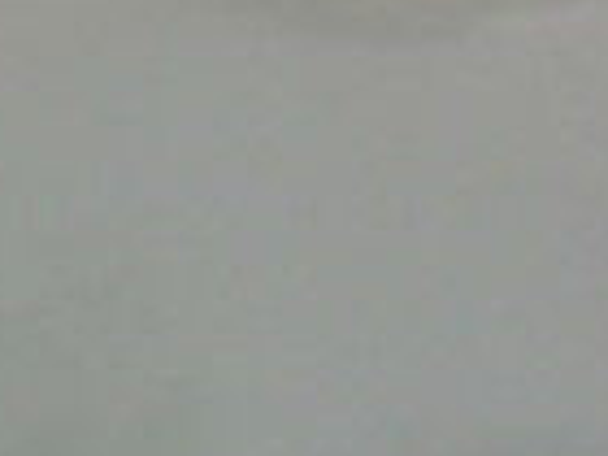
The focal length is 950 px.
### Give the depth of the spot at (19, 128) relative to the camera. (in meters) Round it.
around 0.28 meters

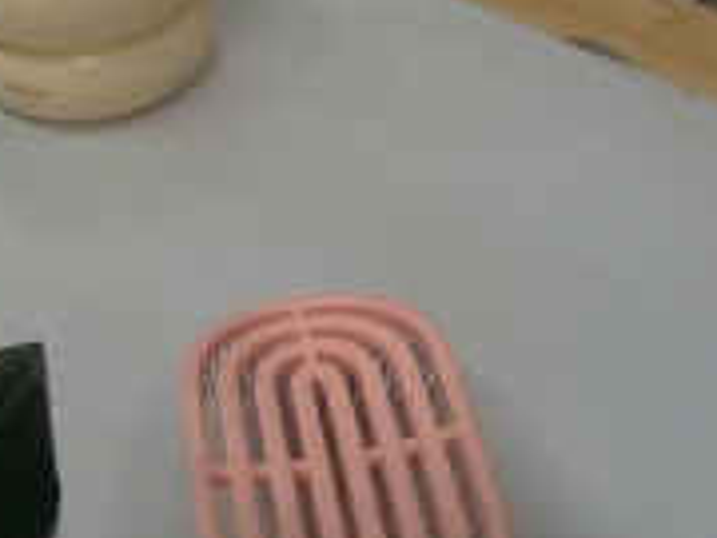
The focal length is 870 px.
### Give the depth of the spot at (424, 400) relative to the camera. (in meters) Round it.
around 0.22 meters

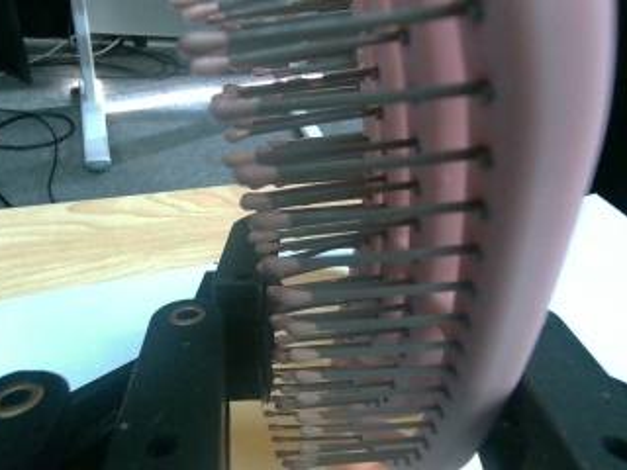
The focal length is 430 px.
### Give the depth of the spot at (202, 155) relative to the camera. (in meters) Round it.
around 1.37 meters

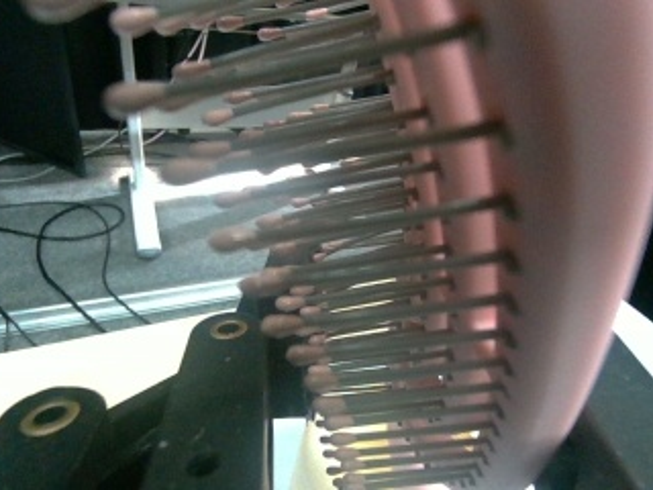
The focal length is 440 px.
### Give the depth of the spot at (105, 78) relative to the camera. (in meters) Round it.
around 1.55 meters

